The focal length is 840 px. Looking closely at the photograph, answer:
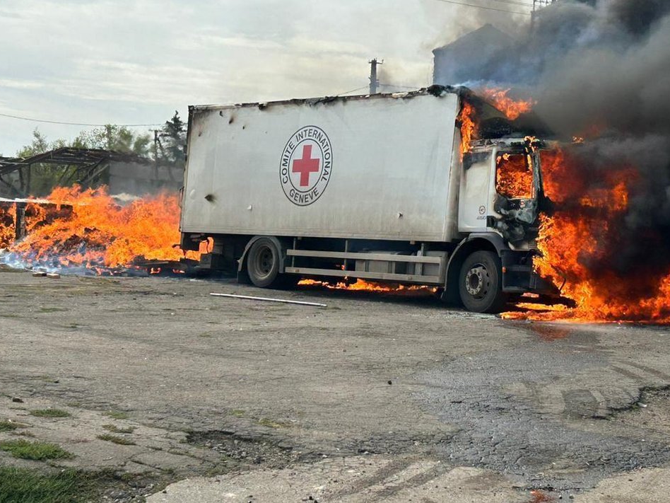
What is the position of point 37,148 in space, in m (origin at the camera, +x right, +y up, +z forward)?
(-23.41, 8.06, 66.64)

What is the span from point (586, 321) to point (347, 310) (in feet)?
12.9

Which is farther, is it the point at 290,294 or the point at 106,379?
the point at 290,294

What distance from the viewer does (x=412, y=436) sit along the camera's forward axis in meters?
5.71

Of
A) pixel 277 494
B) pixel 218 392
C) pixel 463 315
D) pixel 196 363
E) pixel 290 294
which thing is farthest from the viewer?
pixel 290 294

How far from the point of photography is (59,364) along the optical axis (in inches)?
306

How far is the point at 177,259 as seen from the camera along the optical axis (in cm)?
2194

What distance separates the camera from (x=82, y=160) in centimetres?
4115

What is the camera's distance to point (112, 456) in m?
4.87

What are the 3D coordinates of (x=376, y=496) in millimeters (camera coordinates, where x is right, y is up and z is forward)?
(221, -1311, 4484)

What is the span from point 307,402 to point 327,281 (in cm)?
1132

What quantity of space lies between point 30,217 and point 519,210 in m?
15.2

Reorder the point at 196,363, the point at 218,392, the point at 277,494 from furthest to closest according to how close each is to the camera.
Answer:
the point at 196,363 > the point at 218,392 > the point at 277,494

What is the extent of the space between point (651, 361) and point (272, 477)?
5.68 metres

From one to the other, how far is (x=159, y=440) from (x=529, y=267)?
8979 mm

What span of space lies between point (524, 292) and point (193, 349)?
6.19m

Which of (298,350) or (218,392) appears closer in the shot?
(218,392)

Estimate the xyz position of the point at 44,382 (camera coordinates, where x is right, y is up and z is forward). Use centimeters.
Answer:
(-237, -107, 692)

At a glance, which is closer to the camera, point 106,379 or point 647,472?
point 647,472

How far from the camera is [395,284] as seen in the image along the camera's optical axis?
658 inches

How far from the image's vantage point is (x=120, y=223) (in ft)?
74.6

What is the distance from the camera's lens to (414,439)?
5.64 m

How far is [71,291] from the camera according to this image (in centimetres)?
1551
